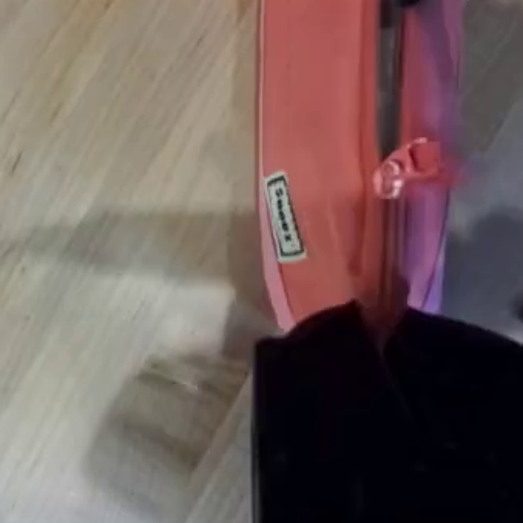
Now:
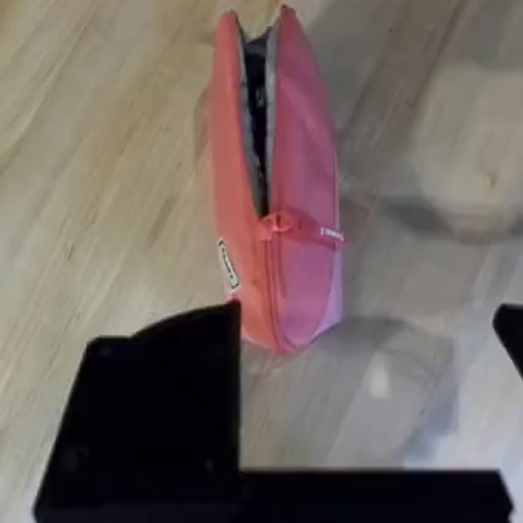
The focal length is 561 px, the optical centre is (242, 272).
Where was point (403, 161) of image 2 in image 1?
out of view
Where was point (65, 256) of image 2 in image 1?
[6, 169]
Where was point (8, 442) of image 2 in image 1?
out of view
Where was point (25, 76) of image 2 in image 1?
out of view
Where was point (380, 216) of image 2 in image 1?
[504, 155]
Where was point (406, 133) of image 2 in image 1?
out of view
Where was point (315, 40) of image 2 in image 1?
out of view
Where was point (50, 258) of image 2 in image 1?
out of view
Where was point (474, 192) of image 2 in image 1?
out of view
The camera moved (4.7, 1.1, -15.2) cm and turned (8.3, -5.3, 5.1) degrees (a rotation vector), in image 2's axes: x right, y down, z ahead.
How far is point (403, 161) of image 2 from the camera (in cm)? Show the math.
Match in image 1: out of view, so can't triangulate
Estimated depth ≈ 43.2 cm
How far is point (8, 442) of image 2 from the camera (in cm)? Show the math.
Match in image 1: out of view, so can't triangulate
Estimated depth ≈ 40.7 cm
